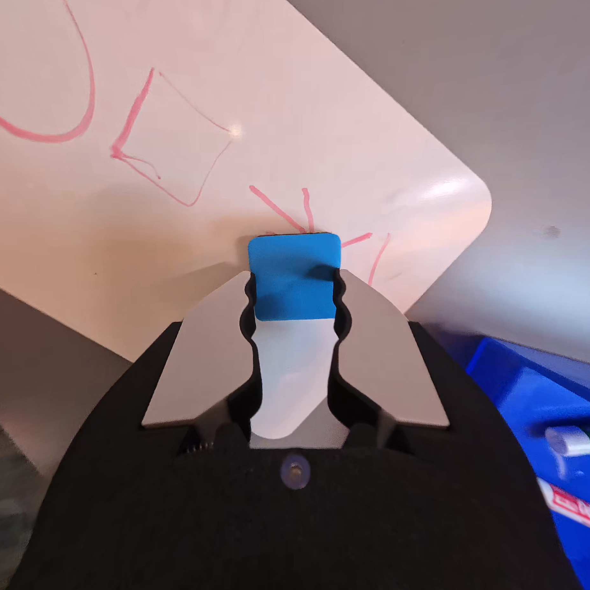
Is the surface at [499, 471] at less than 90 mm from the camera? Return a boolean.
True
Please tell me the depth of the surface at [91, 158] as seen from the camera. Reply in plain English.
Close to 146 mm.
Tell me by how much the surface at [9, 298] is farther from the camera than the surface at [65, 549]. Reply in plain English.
Looks like 132 mm.
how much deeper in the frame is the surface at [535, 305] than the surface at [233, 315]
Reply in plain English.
Roughly 73 mm.
